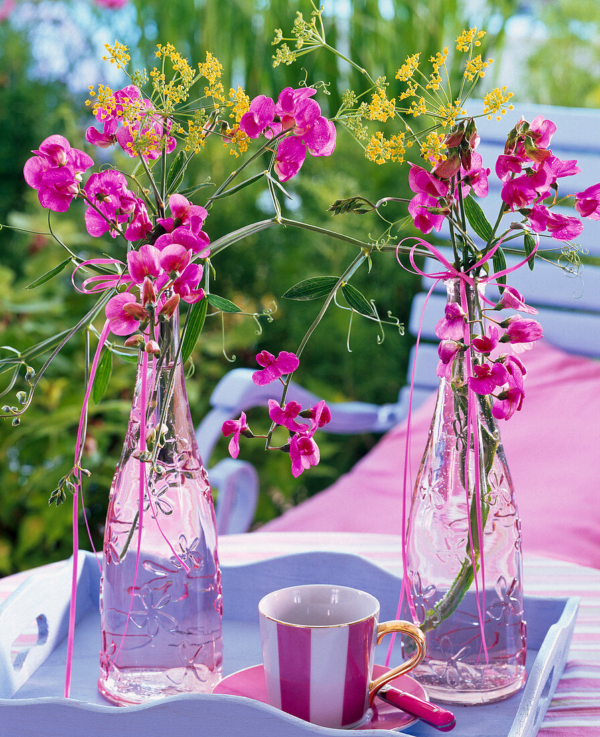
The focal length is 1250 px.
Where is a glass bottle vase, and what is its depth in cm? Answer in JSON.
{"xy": [457, 553], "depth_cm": 75.8}
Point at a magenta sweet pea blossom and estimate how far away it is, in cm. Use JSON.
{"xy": [293, 122], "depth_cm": 69.9}
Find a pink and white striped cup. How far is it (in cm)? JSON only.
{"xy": [326, 651], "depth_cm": 69.3}
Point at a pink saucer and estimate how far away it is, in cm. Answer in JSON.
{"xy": [380, 708], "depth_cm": 72.7}
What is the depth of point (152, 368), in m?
0.727
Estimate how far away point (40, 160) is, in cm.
69.5
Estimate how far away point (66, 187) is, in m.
0.695
